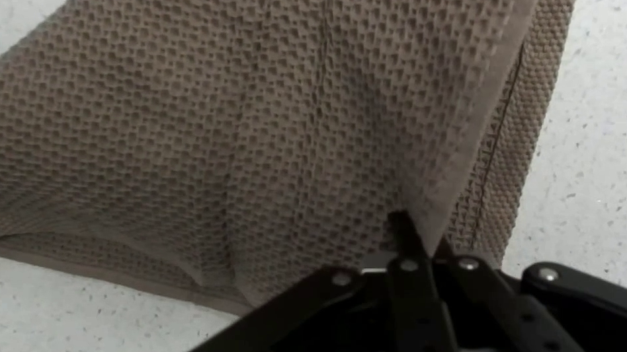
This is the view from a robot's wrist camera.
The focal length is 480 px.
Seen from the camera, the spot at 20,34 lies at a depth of 0.233 m.
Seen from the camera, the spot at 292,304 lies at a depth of 0.108 m.
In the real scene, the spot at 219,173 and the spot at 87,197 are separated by 0.052 m, point to point.
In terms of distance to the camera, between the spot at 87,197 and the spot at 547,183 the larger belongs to the spot at 547,183.
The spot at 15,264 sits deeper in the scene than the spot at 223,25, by 0.090 m.
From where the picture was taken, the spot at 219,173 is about 0.183 m away.
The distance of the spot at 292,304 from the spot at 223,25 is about 0.111 m.
